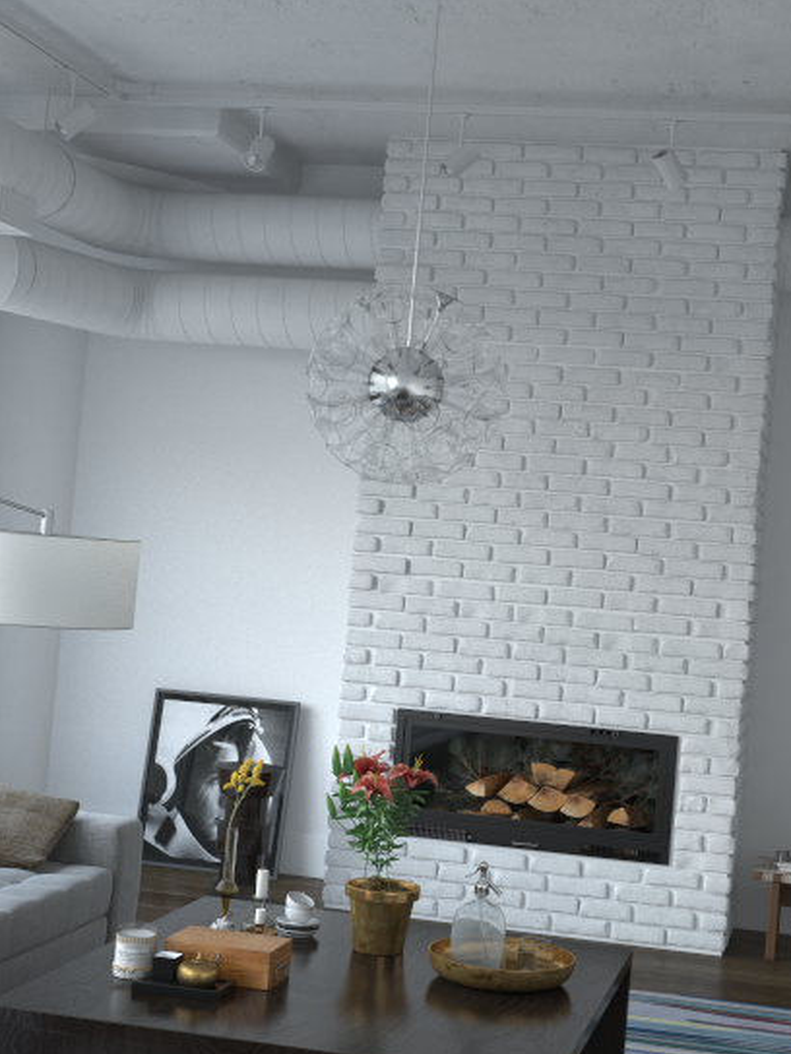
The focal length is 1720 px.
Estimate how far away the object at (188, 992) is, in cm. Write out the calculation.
Edges: (131, 990), (233, 991)
Actual size ≈ 24.6 cm
Size in the image = sqrt((233 - 131)^2 + (991 - 990)^2) = 102 px
Depth = focal length * actual size / size in the image = 1720 * 24.6 / 102 = 414.8 cm
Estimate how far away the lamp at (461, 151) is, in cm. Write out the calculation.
Edges: (467, 114), (445, 175)
Actual size ≈ 24.4 cm
Size in the image = sqrt((467 - 445)^2 + (175 - 114)^2) = 65 px
Depth = focal length * actual size / size in the image = 1720 * 24.4 / 65 = 645.7 cm
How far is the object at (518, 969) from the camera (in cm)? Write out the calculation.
Edges: (430, 963), (575, 963)
Actual size ≈ 37.8 cm
Size in the image = 575 - 430 = 145 px
Depth = focal length * actual size / size in the image = 1720 * 37.8 / 145 = 448.4 cm
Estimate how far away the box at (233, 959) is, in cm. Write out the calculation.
Edges: (164, 946), (291, 958)
Actual size ≈ 31.6 cm
Size in the image = sqrt((291 - 164)^2 + (958 - 946)^2) = 128 px
Depth = focal length * actual size / size in the image = 1720 * 31.6 / 128 = 424.6 cm
